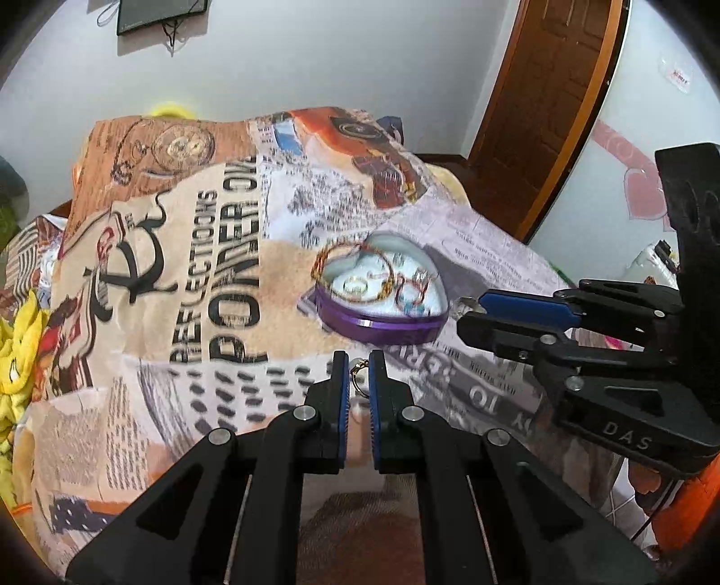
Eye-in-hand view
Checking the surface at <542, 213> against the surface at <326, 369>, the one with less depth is the surface at <326, 369>.
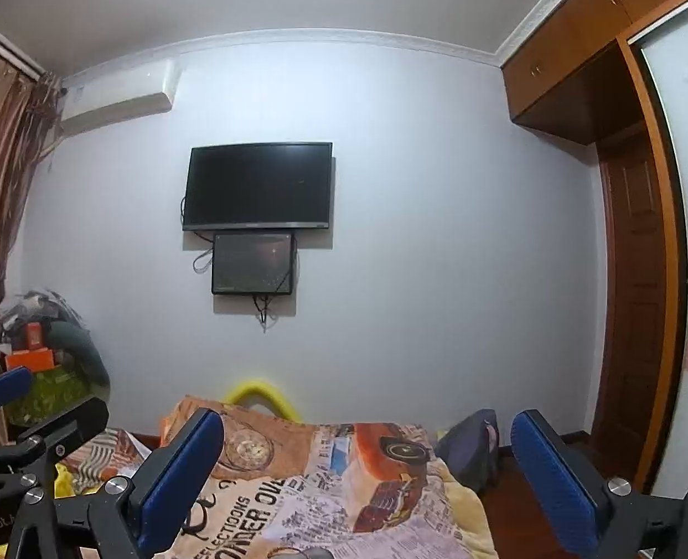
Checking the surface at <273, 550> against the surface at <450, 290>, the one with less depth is the surface at <273, 550>.
